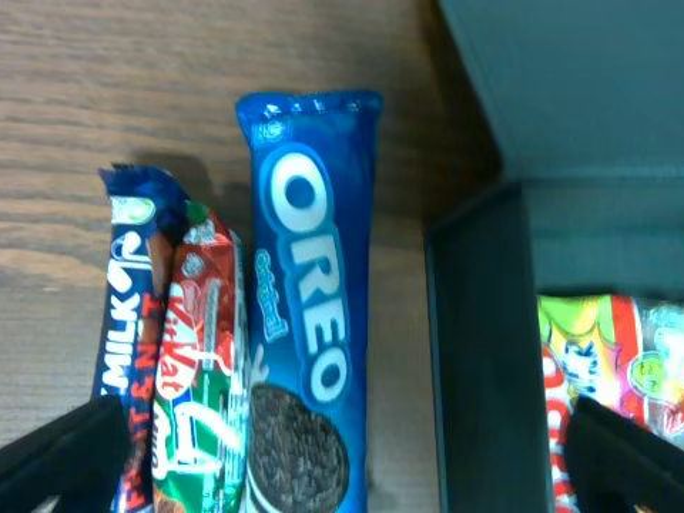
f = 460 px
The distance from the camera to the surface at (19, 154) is 0.190 meters.
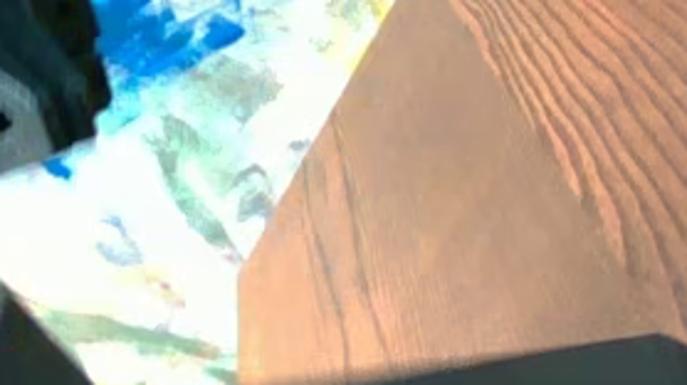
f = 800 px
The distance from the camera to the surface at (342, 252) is 0.751 meters.
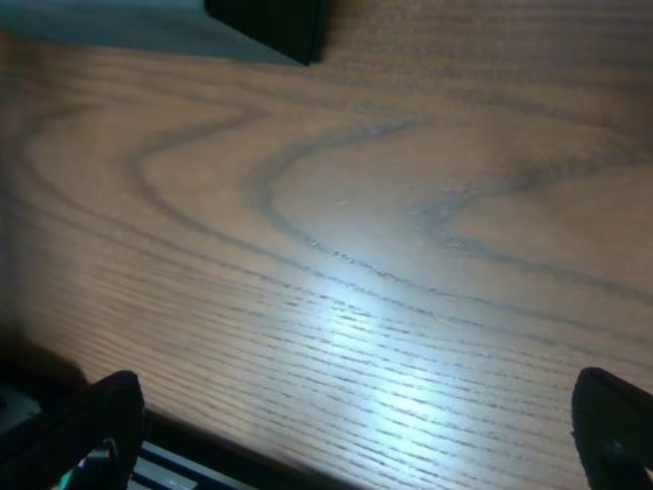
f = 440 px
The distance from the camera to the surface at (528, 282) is 0.193 meters.
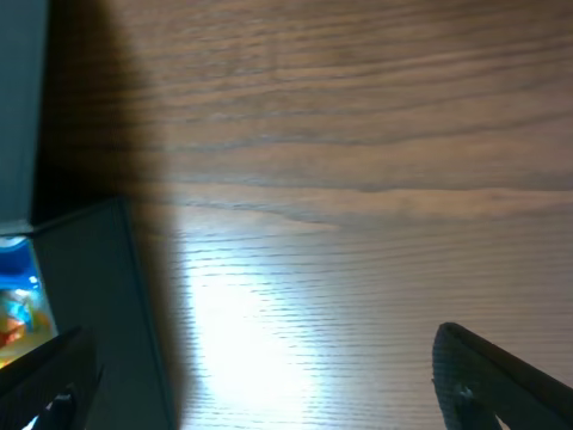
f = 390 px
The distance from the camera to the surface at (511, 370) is 0.072 meters.
